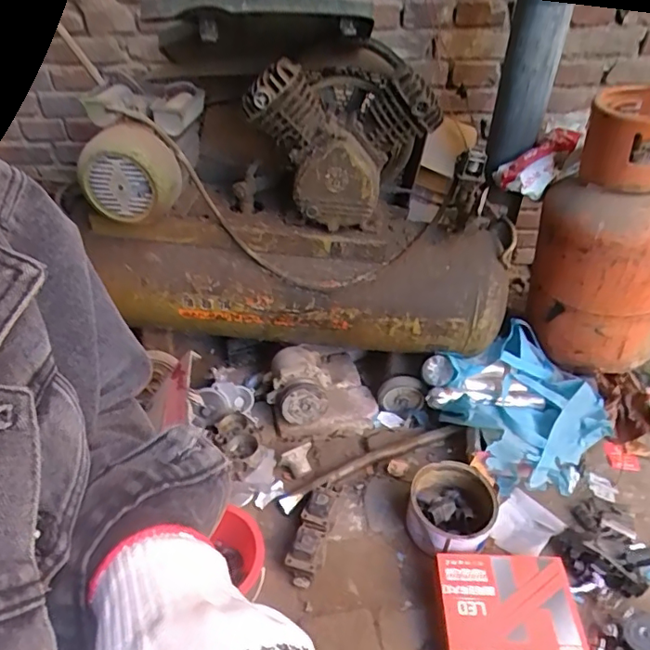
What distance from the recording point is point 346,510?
1.001 metres

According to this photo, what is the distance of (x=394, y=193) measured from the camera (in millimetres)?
1149

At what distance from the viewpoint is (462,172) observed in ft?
3.387

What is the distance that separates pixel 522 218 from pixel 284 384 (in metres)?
0.828

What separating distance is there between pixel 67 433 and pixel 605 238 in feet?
3.494

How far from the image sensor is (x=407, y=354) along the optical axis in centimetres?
117.7

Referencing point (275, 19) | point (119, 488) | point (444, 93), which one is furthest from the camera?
point (444, 93)

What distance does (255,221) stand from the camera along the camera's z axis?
1.002 m

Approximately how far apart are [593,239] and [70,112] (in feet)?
3.962

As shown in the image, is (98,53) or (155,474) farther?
(98,53)

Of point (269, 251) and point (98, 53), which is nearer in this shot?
point (269, 251)

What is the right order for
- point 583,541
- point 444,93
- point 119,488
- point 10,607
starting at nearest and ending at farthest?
point 10,607 < point 119,488 < point 583,541 < point 444,93

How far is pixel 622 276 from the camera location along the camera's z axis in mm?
1070

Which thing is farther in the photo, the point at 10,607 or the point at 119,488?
the point at 119,488

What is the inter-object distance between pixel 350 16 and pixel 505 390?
2.647ft

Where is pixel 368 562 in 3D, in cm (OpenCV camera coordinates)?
(7.6, 41.9, 94.1)

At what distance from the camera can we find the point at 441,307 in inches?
41.75

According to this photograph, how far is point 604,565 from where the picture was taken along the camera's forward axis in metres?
0.903

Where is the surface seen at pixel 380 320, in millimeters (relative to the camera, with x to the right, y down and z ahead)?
(110, -8, 1064)

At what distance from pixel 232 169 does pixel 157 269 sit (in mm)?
267

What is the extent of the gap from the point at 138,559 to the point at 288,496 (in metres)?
0.808

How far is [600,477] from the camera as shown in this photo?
107.7cm

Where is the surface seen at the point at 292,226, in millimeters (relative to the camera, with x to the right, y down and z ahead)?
(-60, -185, 998)
